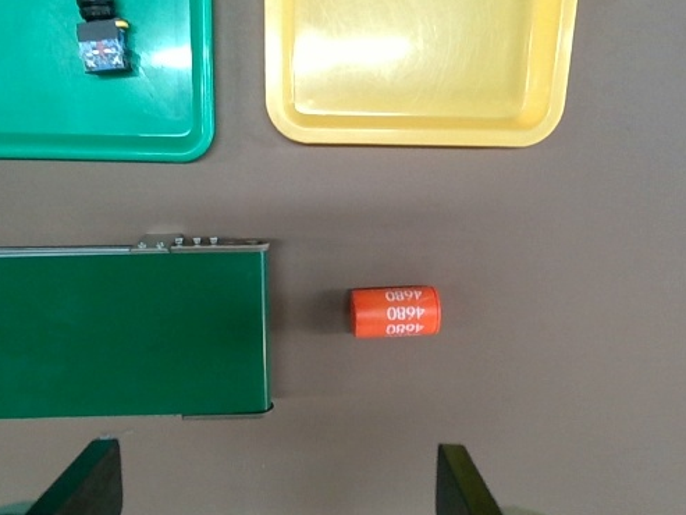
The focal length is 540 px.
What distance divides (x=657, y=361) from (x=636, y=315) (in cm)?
6.2

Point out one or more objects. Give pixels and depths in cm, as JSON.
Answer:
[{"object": "button", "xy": [99, 39], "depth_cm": 43.2}]

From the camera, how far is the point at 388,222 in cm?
52.4

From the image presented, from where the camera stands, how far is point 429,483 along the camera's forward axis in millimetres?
599

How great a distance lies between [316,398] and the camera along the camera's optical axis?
1.844ft

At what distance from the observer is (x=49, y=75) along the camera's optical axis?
46.2cm

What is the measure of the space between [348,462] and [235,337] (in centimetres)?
21.7

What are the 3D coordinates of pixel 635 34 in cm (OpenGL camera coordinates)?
(26.8, 20.5, -50.3)

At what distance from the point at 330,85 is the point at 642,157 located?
0.310 metres

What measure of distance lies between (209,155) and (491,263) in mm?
294

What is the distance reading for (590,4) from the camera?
0.493m

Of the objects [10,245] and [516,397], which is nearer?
[10,245]

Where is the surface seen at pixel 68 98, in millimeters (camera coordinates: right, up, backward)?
(-244, 142, -468)

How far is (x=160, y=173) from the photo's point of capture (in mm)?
492

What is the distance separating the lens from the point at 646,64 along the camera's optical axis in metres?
0.511

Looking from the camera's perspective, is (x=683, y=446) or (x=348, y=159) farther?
(x=683, y=446)

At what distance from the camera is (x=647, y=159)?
1.750ft

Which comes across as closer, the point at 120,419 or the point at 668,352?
the point at 120,419
